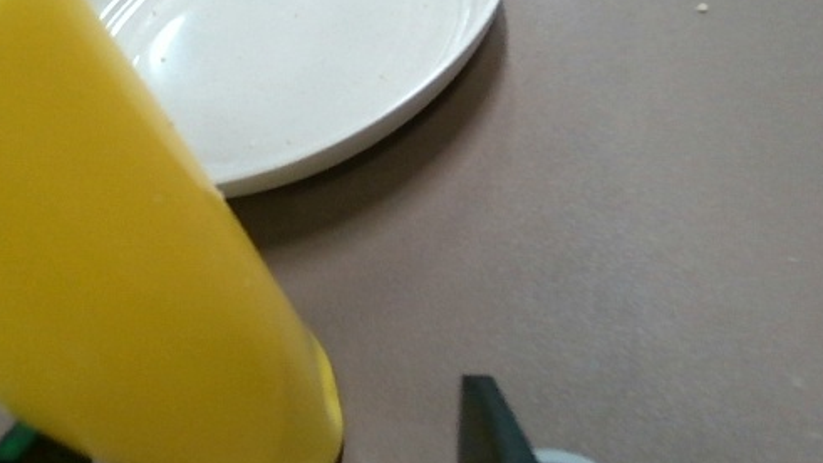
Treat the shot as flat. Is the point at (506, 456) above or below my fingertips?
below
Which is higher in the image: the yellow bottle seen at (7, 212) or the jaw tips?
the yellow bottle seen at (7, 212)
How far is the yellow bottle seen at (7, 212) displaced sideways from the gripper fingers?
left 2.3 centimetres
